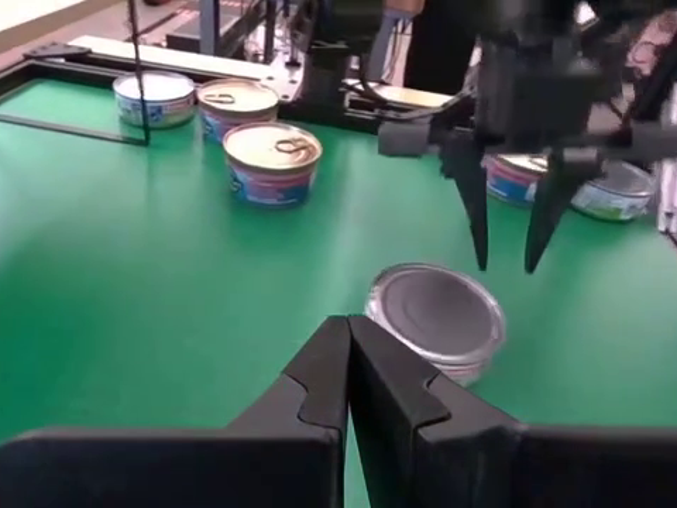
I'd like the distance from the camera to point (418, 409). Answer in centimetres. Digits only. 6.3
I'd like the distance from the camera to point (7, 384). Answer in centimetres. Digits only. 23.6
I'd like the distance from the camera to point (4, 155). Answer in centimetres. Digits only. 40.8
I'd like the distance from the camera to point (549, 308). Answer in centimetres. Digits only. 35.2
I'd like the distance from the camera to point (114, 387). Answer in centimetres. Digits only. 24.5
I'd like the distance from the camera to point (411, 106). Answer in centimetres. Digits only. 59.0
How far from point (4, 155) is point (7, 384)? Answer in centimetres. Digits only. 27.3
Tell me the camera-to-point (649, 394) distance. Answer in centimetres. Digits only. 30.1
